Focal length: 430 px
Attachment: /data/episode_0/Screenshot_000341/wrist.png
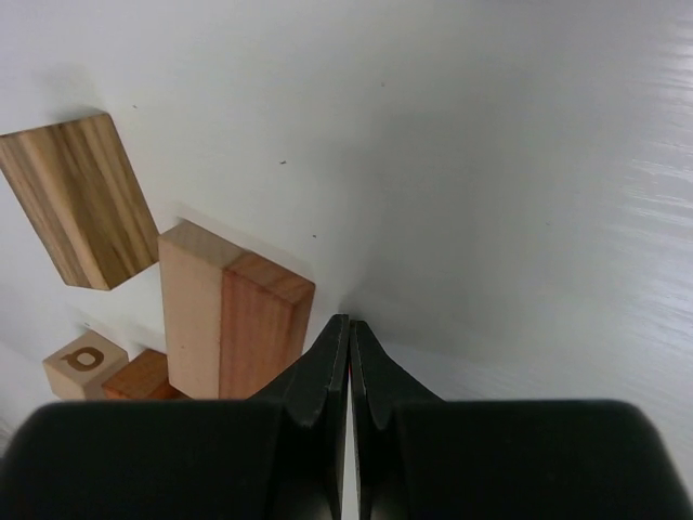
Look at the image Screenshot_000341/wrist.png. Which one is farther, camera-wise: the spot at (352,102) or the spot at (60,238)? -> the spot at (60,238)
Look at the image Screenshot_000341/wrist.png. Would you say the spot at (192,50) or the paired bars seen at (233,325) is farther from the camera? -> the paired bars seen at (233,325)
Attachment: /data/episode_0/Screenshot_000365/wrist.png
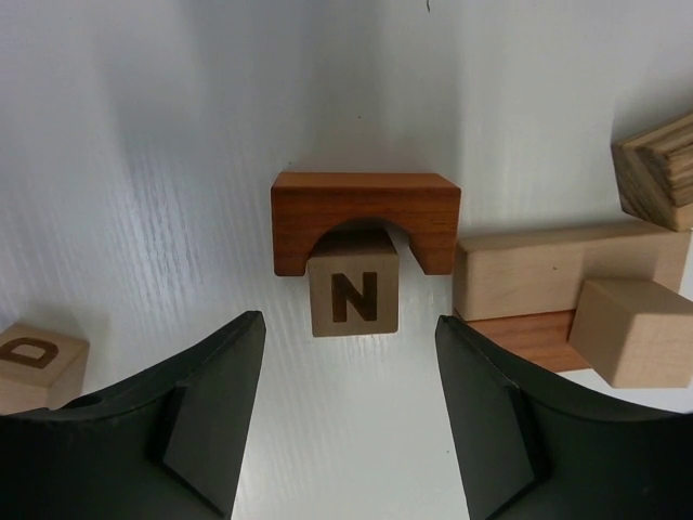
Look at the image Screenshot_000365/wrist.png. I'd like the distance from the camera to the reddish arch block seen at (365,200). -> 13.3 centimeters
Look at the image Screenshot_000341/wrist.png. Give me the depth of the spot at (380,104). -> 10.8 centimeters
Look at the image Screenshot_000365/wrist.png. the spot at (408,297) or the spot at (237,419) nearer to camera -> the spot at (237,419)
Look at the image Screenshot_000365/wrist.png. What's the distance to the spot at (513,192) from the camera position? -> 16.4 centimeters
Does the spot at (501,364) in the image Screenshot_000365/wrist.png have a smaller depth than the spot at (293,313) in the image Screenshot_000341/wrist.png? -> yes
